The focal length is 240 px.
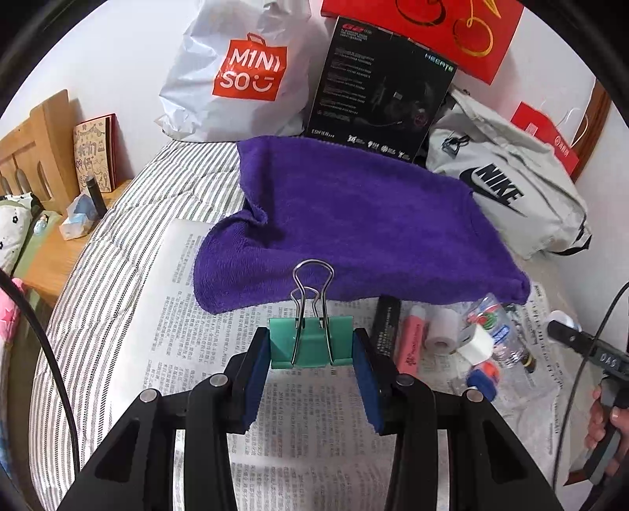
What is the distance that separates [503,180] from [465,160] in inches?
3.14

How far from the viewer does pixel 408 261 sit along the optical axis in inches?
9.32

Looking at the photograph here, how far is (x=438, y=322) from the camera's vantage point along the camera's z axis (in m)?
0.179

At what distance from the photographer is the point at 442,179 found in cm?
33.0

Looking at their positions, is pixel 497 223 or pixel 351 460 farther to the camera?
pixel 497 223

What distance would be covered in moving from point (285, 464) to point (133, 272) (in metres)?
0.192

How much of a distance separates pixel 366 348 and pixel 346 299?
10.1 cm

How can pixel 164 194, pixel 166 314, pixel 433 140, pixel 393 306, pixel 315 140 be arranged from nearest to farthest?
pixel 166 314
pixel 393 306
pixel 164 194
pixel 315 140
pixel 433 140

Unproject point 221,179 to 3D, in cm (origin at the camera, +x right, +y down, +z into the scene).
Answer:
(-10.8, -11.4, 26.4)

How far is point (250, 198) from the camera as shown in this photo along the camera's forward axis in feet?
0.630

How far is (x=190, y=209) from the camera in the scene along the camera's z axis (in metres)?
0.226

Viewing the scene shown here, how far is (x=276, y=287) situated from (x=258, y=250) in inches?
1.23

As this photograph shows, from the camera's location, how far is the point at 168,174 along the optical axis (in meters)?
0.255

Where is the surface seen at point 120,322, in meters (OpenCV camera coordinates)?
(-0.149, 0.038, 0.142)

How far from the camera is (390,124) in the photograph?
1.137ft

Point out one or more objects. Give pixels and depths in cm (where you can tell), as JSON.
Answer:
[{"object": "black bar", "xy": [385, 326], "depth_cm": 17.8}, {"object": "green binder clip", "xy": [310, 344], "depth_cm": 11.3}, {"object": "clear plastic bottle", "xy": [497, 326]}, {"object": "newspaper", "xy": [298, 424], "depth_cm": 13.2}, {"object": "white tape roll", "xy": [442, 330], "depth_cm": 17.2}, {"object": "white charger plug", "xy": [477, 344], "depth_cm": 16.9}]

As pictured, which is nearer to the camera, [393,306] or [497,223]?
[393,306]

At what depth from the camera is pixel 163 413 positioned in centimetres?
5.9
